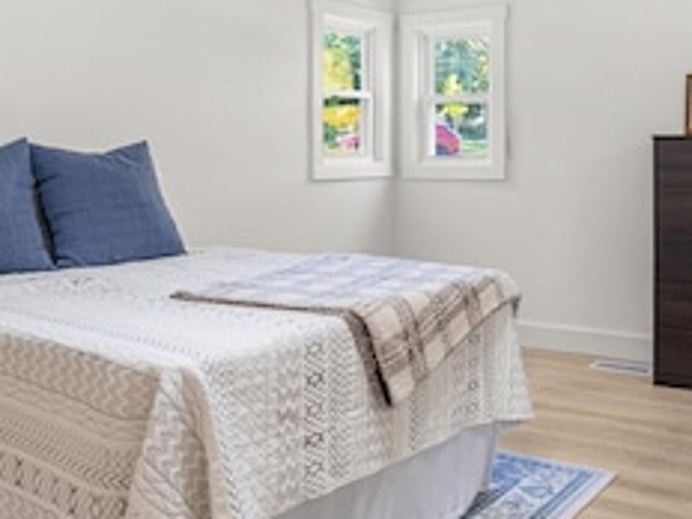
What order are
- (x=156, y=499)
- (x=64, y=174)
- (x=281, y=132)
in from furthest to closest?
(x=281, y=132), (x=64, y=174), (x=156, y=499)

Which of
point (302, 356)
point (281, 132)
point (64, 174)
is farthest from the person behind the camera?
point (281, 132)

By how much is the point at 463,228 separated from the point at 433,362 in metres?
2.88

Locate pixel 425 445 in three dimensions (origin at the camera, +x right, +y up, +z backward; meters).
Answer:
(0.24, -0.53, -2.59)

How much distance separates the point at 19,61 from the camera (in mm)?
3602

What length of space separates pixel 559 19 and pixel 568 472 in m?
2.71

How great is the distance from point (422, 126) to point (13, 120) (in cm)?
261

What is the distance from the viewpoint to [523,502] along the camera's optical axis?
9.54ft

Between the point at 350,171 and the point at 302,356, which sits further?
the point at 350,171

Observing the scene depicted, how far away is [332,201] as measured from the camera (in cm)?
513

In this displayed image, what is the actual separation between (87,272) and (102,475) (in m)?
1.33

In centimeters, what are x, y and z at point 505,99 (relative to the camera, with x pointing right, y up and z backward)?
(95, 94, -507)

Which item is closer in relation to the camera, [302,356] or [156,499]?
[156,499]

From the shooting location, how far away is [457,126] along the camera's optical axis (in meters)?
5.42

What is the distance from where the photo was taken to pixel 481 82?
17.3 feet

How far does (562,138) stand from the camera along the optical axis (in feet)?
16.0

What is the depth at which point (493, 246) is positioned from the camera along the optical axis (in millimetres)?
5230

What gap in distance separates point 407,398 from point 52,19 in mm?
2251

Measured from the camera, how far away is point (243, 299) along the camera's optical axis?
2.56 meters

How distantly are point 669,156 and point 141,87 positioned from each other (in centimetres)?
246

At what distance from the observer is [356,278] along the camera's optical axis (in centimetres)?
283

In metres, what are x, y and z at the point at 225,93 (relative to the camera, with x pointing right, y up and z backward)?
(-0.57, 0.83, -4.45)

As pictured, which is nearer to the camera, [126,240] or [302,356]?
[302,356]
